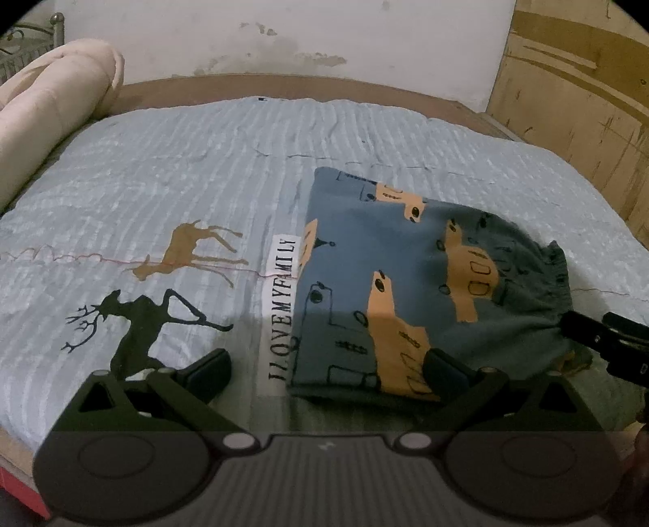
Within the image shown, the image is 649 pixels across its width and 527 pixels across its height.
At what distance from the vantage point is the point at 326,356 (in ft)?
0.44

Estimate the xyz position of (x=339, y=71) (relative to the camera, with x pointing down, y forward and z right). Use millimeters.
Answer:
(-932, 1107, 50)

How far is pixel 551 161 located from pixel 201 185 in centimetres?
72.2

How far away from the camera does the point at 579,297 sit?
0.711 feet

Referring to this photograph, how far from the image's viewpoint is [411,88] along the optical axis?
1154 mm

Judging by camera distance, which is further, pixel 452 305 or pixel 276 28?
pixel 276 28

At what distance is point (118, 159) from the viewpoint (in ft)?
1.05

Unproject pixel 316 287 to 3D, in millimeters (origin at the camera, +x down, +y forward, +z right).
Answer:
(4, 162, -6)

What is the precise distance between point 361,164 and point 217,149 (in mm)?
185

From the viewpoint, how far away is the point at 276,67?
107.9 cm

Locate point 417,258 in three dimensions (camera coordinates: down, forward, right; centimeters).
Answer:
(-1.5, 19.3, 5.9)

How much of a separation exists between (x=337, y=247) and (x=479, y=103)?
1.51m

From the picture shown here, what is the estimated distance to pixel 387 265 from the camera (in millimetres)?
184

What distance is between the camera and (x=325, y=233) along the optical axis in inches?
7.59

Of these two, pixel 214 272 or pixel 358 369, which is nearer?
pixel 358 369

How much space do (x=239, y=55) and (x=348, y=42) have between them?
481mm

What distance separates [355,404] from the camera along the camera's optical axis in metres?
0.14

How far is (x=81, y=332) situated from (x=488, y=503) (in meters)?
0.20

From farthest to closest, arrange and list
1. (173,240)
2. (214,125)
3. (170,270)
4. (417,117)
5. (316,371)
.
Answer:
1. (417,117)
2. (214,125)
3. (173,240)
4. (170,270)
5. (316,371)

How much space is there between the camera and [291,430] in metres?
0.13

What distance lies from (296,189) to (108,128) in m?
0.46

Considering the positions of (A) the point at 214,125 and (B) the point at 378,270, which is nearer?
(B) the point at 378,270

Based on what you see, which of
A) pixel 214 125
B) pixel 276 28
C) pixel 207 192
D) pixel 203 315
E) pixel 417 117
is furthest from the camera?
pixel 276 28
